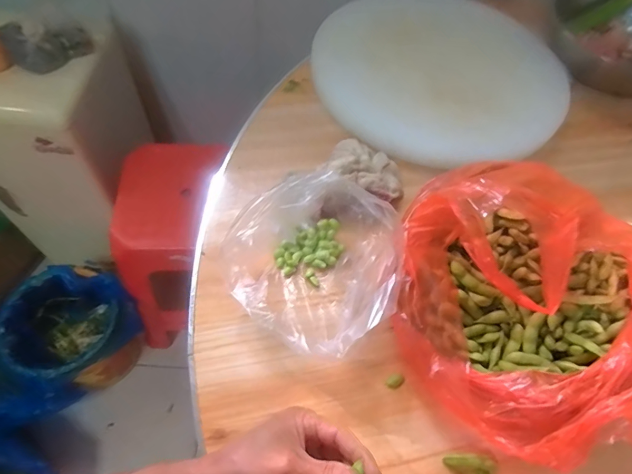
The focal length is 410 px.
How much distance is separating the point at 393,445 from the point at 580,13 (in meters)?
0.844

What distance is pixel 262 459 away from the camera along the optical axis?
304mm

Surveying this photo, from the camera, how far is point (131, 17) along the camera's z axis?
104.9cm

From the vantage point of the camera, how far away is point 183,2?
1.122 metres

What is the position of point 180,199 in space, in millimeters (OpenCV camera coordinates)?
(-286, -76, 864)

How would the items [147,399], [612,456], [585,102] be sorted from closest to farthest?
[612,456] < [585,102] < [147,399]

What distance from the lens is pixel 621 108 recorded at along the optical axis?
71.5 cm

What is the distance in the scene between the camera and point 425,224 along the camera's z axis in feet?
1.489

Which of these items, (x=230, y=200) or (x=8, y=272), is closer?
(x=230, y=200)

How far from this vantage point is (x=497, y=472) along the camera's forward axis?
0.390m

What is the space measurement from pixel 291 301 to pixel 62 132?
2.361 feet

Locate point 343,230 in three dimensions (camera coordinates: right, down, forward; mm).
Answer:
(35, -7, 516)

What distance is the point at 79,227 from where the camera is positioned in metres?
1.131

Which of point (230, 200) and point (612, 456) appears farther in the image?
point (230, 200)

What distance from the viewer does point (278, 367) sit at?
433 millimetres

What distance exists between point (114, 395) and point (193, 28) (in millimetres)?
1044

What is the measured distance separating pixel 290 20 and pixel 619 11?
36.66 inches

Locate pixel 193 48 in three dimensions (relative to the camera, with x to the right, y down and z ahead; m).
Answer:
(-0.370, -0.566, 1.271)

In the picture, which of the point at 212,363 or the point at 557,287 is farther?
the point at 212,363

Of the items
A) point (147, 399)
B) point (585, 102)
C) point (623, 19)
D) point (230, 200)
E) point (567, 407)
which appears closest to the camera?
point (567, 407)

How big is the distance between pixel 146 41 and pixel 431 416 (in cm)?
118.2

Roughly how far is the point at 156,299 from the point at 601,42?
1.019 meters

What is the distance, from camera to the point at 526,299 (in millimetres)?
387
